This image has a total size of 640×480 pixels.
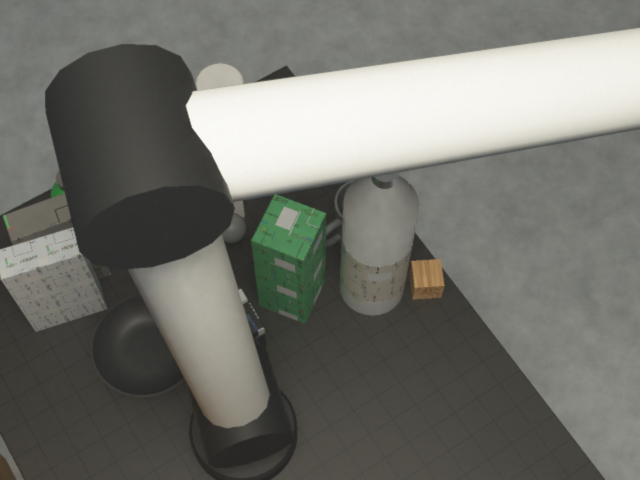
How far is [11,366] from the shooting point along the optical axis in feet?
4.453

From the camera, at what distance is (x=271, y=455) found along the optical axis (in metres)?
1.270

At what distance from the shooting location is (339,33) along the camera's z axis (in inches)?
105.40

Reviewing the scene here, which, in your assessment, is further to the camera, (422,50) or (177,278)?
(422,50)

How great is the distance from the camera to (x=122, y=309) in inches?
54.02

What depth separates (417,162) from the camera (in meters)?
0.734

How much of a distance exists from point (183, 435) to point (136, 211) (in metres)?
0.732

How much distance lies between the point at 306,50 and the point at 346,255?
4.817ft

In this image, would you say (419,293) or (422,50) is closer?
(419,293)

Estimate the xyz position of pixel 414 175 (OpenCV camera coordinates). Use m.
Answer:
(0.227, -0.155, 2.490)

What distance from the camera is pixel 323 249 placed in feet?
4.295

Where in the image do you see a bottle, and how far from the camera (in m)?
(377, 242), 1.193 m

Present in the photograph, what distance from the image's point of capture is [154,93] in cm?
65.8

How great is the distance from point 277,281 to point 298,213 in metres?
0.107

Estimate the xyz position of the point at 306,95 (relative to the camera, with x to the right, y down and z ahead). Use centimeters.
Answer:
(-0.9, -9.7, 69.3)

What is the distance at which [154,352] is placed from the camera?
1.362 metres

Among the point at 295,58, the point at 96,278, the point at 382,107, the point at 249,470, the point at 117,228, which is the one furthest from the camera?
the point at 295,58

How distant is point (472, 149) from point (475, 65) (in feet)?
0.195
